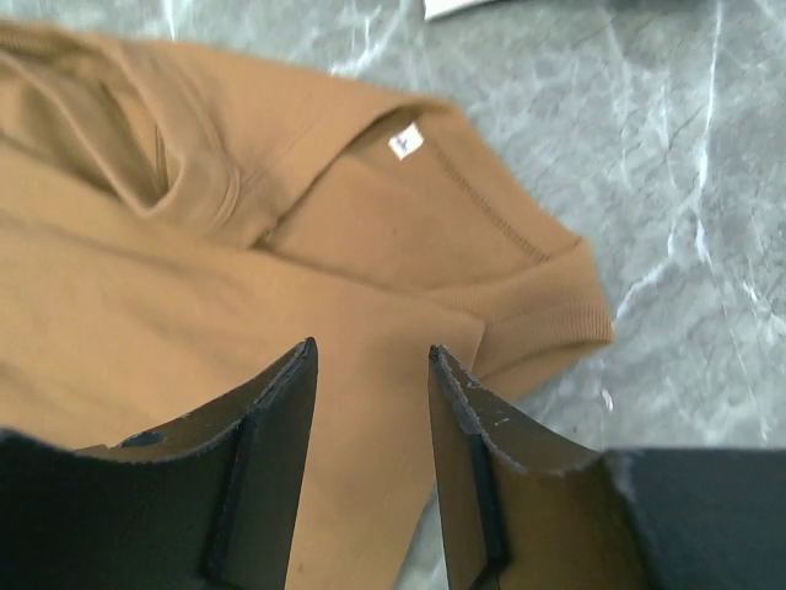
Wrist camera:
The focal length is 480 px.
To centre the tan cloth near (211, 208) in the photo, should the tan cloth near (211, 208) be slid left or right, as seen from the camera? right
Which edge of the photo, right or left, is the tan cloth near (211, 208) farther from? right
